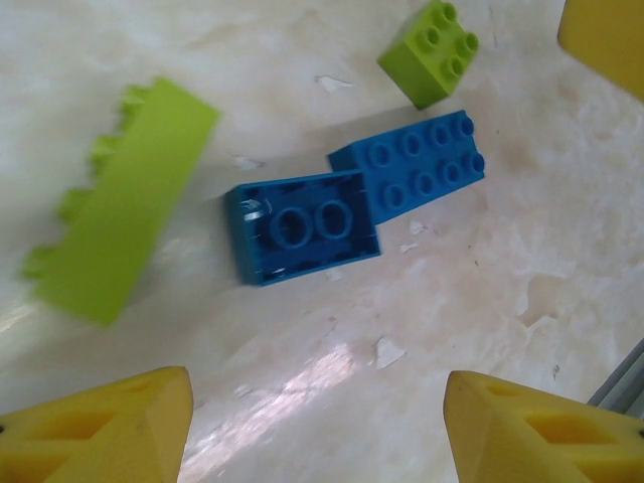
Which arrow key, left or right, moves a cursor on this image from the upturned blue brick @ 303,226 toward the small lime brick @ 432,51?
=> right
From the wrist camera's view, which side of the blurred long lime brick @ 121,201 faces toward the gripper: left or right?
=> right
If the studded blue brick @ 419,165 were pushed to the left in the image, would it end up nearer the photo's centre?
=> yes
Calling sorted(objects, key=lambda o: o.y) on pixel coordinates with y pointing down, which is last, the small lime brick @ 432,51 or the studded blue brick @ 419,165?
=> the studded blue brick
After rotating the frame by 180°, which direction from the upturned blue brick @ 303,226, right or left, would you look to find the small lime brick @ 432,51?
=> left
